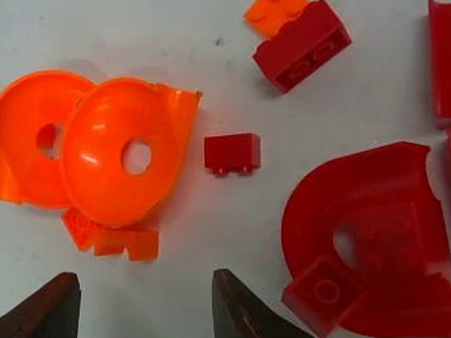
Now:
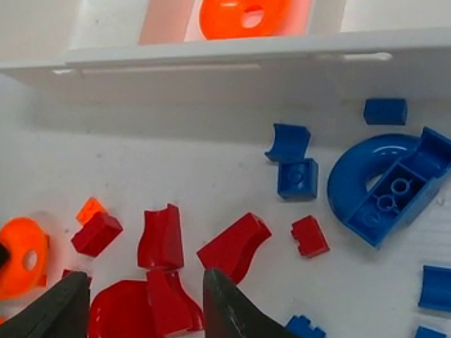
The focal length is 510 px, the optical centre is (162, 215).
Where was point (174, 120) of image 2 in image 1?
out of view
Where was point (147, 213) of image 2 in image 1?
[434, 7]
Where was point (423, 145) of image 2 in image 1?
out of view
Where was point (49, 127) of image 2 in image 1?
out of view
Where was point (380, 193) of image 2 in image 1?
out of view
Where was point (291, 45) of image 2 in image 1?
out of view
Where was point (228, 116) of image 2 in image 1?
out of view
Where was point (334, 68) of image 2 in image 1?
out of view
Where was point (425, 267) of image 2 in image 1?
out of view
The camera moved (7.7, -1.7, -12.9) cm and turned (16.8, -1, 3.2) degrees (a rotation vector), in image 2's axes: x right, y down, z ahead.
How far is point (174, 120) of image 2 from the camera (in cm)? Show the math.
In image 1: out of view, so can't triangulate
Depth by eye ≈ 28.0 cm
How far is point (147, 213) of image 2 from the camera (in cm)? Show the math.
In image 1: (434, 7)
Lens distortion: small
Without the rotation = (434, 7) rotated by (-16.8, 1, -3.2) degrees = (418, 152)
Disparity in x = 418 - 147 = 271 px
Pixels from centre = 418 - 162 = 256 px
Depth = (focal length · move right - pixels from centre · move ahead) / disparity = (510 · 7.7 - 256 · (-12.9)) / 271 = (3927 - (-3302.4)) / 271 = 7229.4 / 271 = 26.7 cm
